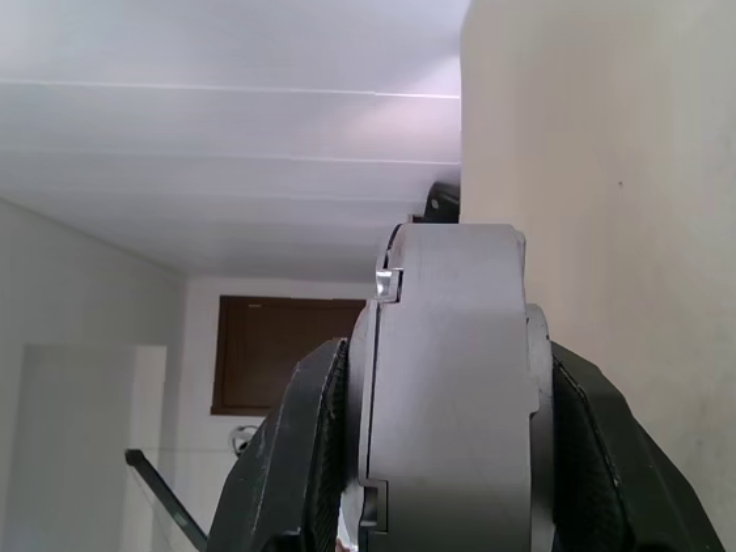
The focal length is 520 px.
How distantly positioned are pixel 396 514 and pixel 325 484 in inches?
0.46

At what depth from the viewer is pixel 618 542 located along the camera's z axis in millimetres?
61

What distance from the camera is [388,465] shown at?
72 millimetres

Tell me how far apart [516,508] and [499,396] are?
0.049 ft

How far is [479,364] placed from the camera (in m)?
0.076

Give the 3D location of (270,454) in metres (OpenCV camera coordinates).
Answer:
(-0.012, 0.023, 0.065)

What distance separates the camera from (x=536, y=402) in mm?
73

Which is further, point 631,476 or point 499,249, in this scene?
point 499,249

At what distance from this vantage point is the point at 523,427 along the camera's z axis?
0.237ft

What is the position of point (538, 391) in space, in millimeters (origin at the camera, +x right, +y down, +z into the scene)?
(26, 18, 78)

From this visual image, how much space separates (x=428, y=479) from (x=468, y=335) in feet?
0.070

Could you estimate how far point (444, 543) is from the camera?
0.233ft

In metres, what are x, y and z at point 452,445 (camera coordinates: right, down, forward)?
(0.012, 0.024, 0.072)

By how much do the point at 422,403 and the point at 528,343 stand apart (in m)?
0.021

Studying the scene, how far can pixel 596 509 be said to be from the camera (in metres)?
0.064

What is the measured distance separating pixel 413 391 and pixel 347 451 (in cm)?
1.5

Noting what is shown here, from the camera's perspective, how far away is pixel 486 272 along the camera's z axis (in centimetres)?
8.4

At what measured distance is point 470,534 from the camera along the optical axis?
2.78 inches

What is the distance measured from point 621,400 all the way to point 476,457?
0.022 m
